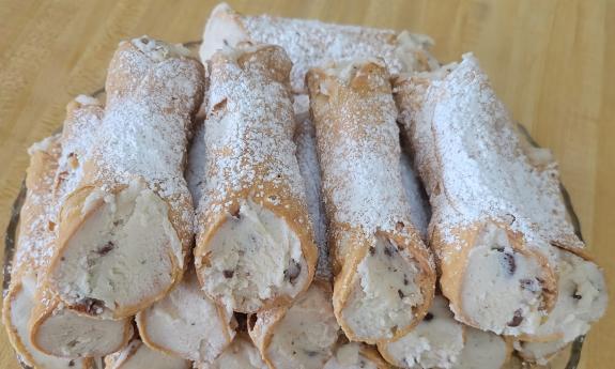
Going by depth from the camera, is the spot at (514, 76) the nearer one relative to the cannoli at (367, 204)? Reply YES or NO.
NO
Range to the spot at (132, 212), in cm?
34.9 cm, roughly.
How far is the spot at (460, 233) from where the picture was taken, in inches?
The depth is 14.3 in.
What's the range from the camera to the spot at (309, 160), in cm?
Its depth is about 40.7 cm.
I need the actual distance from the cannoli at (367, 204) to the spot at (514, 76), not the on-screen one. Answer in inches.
Looks like 8.2 in.
